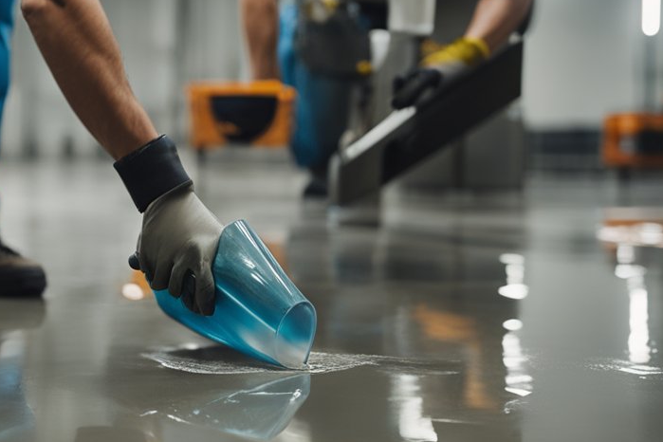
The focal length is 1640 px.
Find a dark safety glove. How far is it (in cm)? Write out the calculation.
Location: (171, 226)
Opposite edges: (146, 144), (198, 313)
Span in the image = √((198 − 146)² + (313 − 144)²) = 177 px
Actual span ≈ 21.6 cm
Distance = focal length × actual span / span in the image = 1640 × 21.6 / 177 = 200.1 cm
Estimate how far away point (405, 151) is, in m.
3.605
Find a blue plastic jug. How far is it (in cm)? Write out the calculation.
Location: (251, 303)
Opposite edges: (212, 262), (306, 366)
Span in the image = √((306 − 212)² + (366 − 262)²) = 140 px
Actual span ≈ 16.7 cm
Distance = focal length × actual span / span in the image = 1640 × 16.7 / 140 = 195.6 cm
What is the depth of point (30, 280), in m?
2.604
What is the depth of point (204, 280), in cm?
196.2
